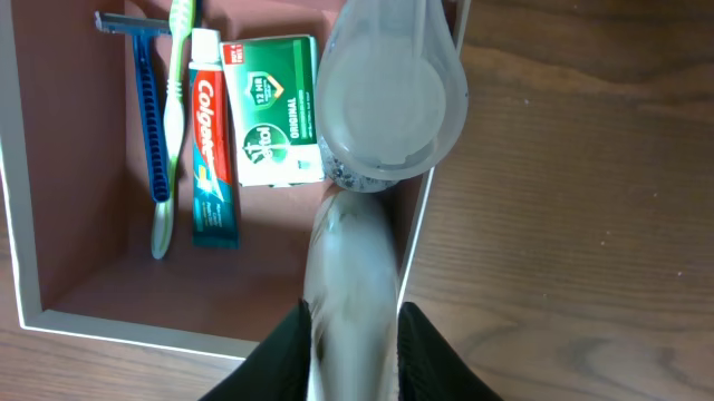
How far back from the lens is the point at (42, 380), in mm?
=> 311 mm.
Which is farther from the spot the photo was taken from, the point at (679, 39) or the point at (28, 189)?
=> The point at (679, 39).
the depth at the point at (153, 305), in mm?
=> 216 mm.
